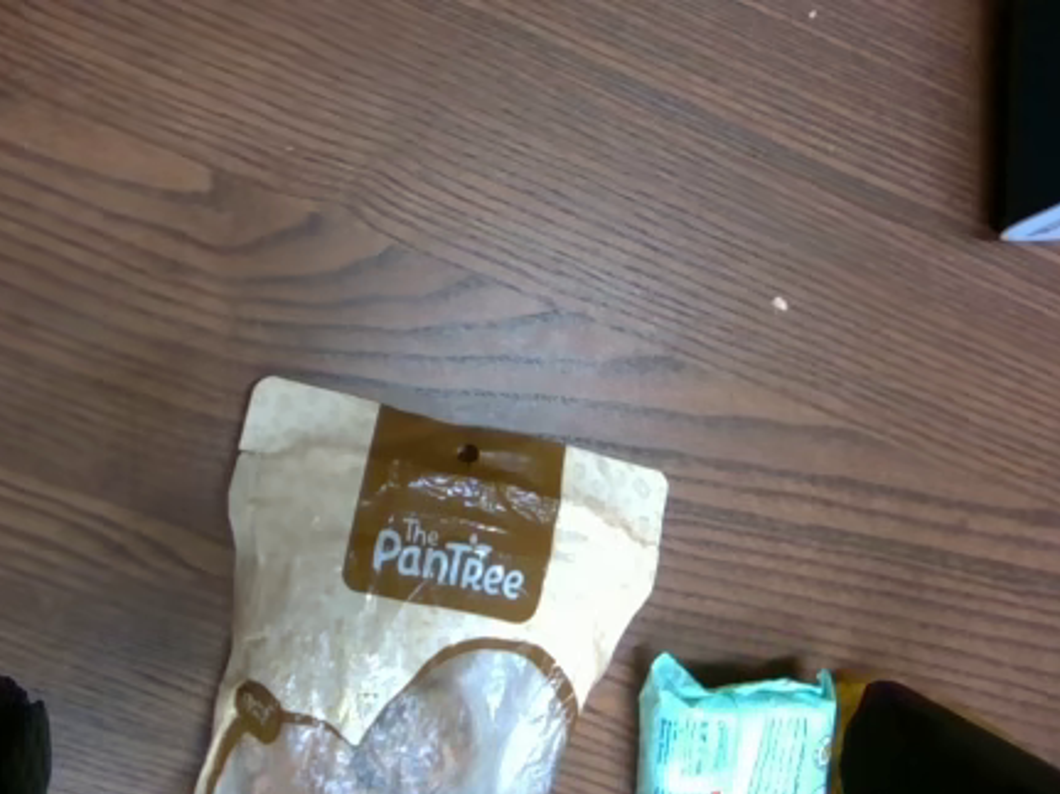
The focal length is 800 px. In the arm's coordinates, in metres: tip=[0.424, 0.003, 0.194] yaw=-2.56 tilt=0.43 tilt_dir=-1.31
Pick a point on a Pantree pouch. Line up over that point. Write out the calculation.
Pantree pouch: at (448, 544)
Where the gripper would land: (342, 520)
Error right in the image ~ 0.036 m
Error up in the image ~ -0.009 m
Image right, in the arm's axes = (cos(yaw), sin(yaw)) = (cos(-2.56), sin(-2.56)) = (-0.836, -0.549)
Image up, in the arm's axes = (-sin(yaw), cos(yaw)) = (0.549, -0.836)
Move = error right * image right + error up * image up = 0.036 * (-0.836, -0.549) + (-0.009) * (0.549, -0.836) = (-0.035, -0.012) m
New position = tip + move = (0.424, 0.003) + (-0.035, -0.012) = (0.389, -0.009) m
Distance to move = sqrt((-0.035)**2 + (-0.012)**2) = 0.037 m
Already lined up (within 0.02 m)? 0.037 >= 0.02, so no
